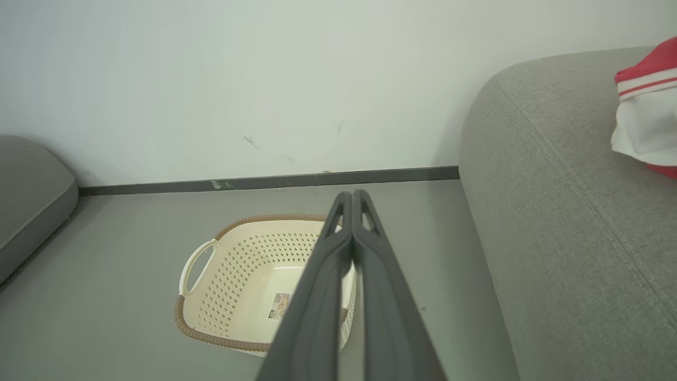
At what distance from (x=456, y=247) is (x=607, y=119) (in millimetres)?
367

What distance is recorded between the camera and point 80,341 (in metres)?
0.550

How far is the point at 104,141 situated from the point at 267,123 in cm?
55.8

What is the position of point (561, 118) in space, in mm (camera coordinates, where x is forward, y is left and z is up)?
(296, -256, 79)

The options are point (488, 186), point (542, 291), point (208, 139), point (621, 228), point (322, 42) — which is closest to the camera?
point (621, 228)

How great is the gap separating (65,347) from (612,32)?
1.267m

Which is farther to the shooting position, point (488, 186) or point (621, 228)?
point (488, 186)

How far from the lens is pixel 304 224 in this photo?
0.521 metres

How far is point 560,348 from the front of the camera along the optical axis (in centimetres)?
22.0

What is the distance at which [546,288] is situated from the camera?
0.247 metres

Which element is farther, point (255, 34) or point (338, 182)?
point (338, 182)

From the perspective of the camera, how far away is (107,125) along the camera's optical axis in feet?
2.435

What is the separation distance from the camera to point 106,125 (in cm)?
74.0

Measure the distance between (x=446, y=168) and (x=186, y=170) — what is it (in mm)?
794

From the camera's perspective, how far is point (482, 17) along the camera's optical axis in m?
0.449

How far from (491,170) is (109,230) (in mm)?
1093

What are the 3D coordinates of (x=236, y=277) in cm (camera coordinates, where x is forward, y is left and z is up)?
(55.5, 22.2, -19.3)

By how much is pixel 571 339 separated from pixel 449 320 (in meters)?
0.280

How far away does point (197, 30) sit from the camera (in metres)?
0.527

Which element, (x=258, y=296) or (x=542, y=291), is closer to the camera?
(x=542, y=291)

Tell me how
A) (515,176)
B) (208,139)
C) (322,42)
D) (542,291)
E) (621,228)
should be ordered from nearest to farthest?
(621,228) < (542,291) < (515,176) < (322,42) < (208,139)

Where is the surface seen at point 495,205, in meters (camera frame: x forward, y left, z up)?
(0.367, -0.219, -0.025)

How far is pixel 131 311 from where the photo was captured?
0.590 metres
